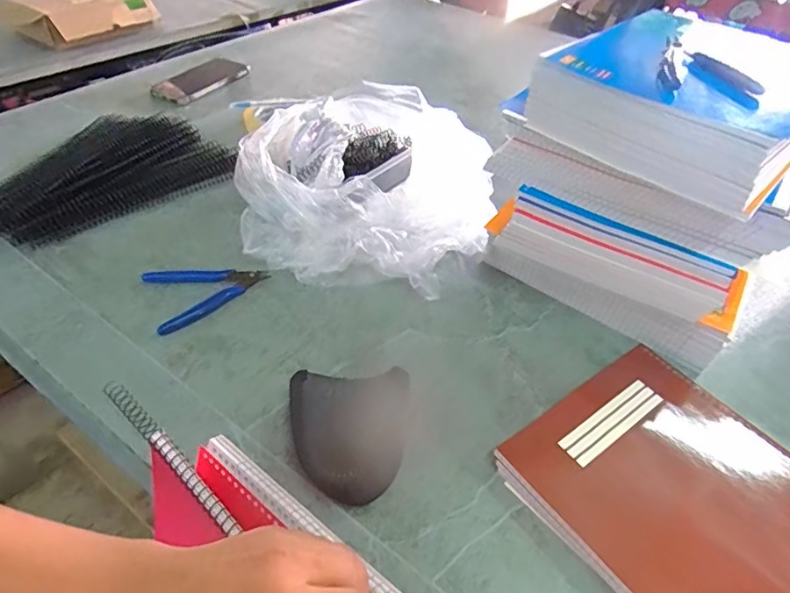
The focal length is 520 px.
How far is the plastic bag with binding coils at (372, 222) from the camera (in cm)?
63.9
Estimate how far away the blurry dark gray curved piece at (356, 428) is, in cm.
41.2
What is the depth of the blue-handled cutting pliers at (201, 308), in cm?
54.1
